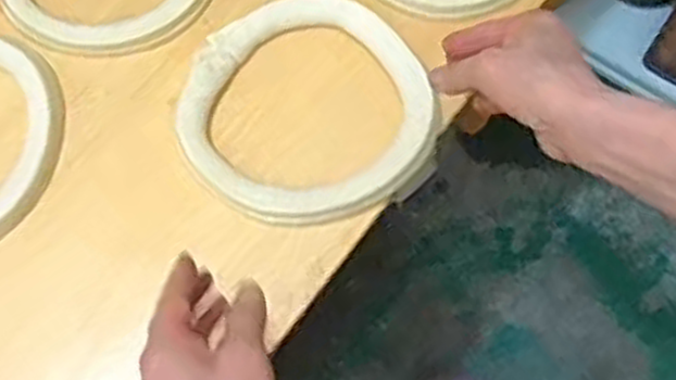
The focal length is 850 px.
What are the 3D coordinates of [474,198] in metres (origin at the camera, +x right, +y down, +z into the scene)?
(0.219, 0.012, 1.384)

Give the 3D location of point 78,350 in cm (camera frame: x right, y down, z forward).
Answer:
(-18.1, 11.1, 60.2)

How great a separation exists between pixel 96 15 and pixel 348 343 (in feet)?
2.624

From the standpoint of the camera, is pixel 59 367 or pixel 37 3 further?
pixel 37 3

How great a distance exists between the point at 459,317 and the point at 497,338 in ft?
0.213

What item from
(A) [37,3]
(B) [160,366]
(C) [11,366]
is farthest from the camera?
(A) [37,3]

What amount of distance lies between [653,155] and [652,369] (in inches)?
41.33

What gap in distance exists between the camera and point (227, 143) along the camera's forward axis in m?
0.652

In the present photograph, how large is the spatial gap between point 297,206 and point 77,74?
0.209 m

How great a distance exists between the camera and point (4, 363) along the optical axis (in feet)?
1.962

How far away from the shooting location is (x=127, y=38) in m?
0.679

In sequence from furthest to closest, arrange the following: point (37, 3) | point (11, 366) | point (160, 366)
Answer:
point (37, 3) > point (11, 366) > point (160, 366)

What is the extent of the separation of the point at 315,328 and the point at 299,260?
2.508 ft

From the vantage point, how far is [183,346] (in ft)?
1.428

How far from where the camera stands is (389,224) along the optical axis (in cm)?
136.8

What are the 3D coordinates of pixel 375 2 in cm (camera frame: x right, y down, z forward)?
(3.1, -15.5, 69.5)

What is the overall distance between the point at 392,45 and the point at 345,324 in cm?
77.8

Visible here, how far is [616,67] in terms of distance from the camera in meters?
1.454

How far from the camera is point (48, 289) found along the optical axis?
61.0cm

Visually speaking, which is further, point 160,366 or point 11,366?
point 11,366

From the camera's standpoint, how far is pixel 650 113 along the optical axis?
435mm

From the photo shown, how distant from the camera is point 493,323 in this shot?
53.45 inches
